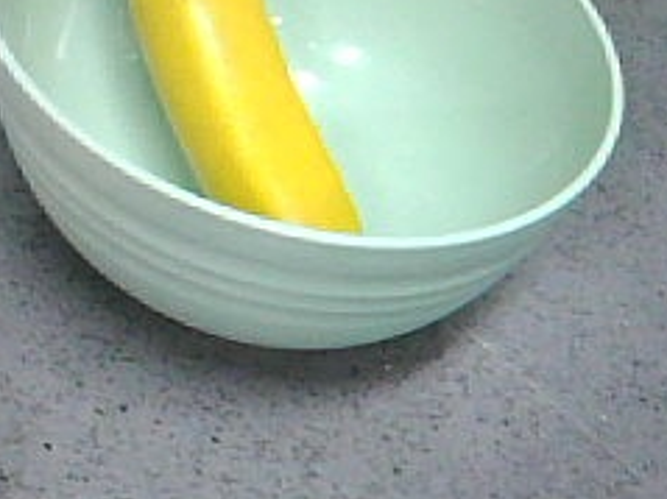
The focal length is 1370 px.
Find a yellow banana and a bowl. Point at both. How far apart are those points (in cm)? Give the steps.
Yellow banana: pixel (216, 57), depth ≈ 43.7 cm
Bowl: pixel (456, 71), depth ≈ 48.5 cm
Offset across the image ≈ 8.1 cm
Depth offset = 48.5 − 43.7 = 4.8 cm
Distance = √(offset across the image² + depth offset²) = √(8.1² + 4.8²) = 9.4 cm
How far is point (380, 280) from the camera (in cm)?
36.9
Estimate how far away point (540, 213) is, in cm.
37.5
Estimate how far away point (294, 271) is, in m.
0.36
